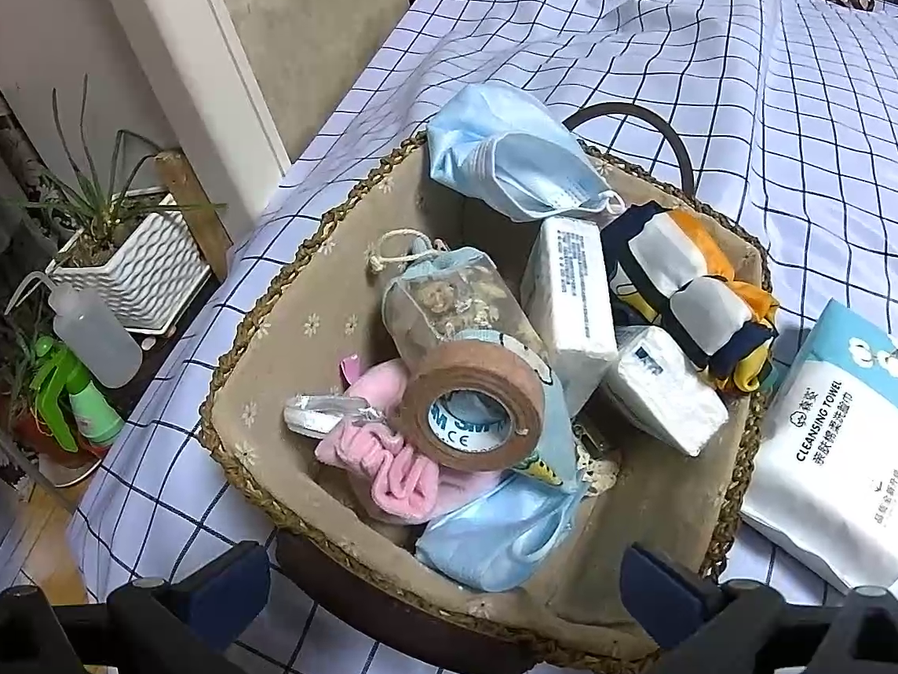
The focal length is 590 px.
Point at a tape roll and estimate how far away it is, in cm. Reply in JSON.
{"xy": [451, 426], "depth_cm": 17.7}
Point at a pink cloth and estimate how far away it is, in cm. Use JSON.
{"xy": [403, 487], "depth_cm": 18.6}
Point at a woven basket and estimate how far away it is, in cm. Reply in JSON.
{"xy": [674, 504], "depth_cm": 21.6}
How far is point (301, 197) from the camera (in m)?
0.371
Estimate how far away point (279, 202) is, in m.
0.509
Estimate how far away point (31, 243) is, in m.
0.633
